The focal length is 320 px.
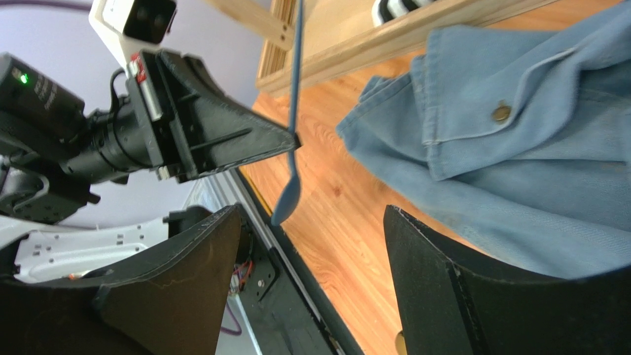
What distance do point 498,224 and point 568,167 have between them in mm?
72

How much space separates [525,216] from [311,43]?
0.474 metres

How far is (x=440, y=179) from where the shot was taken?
12.41 inches

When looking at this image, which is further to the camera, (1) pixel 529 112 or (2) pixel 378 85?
(2) pixel 378 85

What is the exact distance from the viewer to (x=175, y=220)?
0.490 meters

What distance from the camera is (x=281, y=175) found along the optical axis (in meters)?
0.576

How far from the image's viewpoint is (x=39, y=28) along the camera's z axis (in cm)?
52.4

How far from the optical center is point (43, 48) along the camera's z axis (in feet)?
1.770

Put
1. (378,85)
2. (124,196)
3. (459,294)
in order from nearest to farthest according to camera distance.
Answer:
(459,294)
(378,85)
(124,196)

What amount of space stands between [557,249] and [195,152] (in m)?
0.290

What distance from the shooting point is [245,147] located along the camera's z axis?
0.247 metres

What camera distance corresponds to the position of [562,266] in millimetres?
239

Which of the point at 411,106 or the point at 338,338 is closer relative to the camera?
the point at 411,106

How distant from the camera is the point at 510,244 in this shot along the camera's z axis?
0.885 ft

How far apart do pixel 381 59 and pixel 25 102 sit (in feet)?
1.313

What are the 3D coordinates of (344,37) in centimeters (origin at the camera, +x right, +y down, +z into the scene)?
(5.6, -23.1, 52.7)

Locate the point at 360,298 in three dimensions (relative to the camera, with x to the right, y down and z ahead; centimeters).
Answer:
(6.1, 15.2, 39.6)
